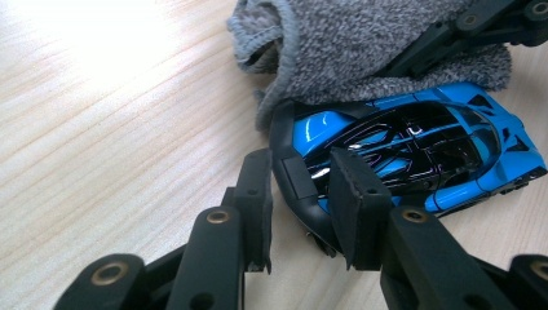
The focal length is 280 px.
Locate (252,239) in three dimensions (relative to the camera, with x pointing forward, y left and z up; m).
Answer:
(0.076, 0.006, -0.023)

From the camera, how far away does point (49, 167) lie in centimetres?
12.9

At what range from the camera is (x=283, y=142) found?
10.0 cm

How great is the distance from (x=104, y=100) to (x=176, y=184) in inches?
2.57

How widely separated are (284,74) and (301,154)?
38mm

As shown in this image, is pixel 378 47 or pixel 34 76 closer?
pixel 378 47

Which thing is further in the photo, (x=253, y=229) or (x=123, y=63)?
(x=123, y=63)

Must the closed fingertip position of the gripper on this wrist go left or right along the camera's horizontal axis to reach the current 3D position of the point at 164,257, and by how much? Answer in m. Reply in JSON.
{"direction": "left", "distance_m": 0.036}

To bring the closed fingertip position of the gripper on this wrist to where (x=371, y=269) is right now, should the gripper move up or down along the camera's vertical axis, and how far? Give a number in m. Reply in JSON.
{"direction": "down", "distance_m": 0.023}

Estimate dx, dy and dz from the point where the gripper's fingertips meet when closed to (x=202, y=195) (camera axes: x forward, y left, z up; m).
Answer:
(0.019, 0.043, -0.012)

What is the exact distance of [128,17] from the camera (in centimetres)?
18.4

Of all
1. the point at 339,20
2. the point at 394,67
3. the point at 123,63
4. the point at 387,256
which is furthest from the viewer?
the point at 123,63

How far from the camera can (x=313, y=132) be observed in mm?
106

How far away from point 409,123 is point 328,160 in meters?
0.04

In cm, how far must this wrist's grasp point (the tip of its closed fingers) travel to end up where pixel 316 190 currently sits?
2.4

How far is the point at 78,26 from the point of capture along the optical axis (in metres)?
0.17

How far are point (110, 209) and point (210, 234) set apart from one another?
0.08 metres

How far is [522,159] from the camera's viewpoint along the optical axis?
12.3cm

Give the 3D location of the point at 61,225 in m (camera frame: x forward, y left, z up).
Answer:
(0.117, 0.090, -0.030)

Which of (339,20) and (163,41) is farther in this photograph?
(163,41)

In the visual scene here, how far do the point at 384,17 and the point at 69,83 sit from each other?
16.5 centimetres

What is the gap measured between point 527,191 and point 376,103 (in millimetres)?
107

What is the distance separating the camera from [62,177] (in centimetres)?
12.7

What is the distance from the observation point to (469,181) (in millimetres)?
110

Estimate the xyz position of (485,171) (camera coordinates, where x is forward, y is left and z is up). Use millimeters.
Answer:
(114, -87, -7)

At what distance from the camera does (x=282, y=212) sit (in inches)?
5.11

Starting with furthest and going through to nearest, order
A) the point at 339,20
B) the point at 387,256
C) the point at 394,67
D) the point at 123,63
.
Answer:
1. the point at 123,63
2. the point at 394,67
3. the point at 339,20
4. the point at 387,256
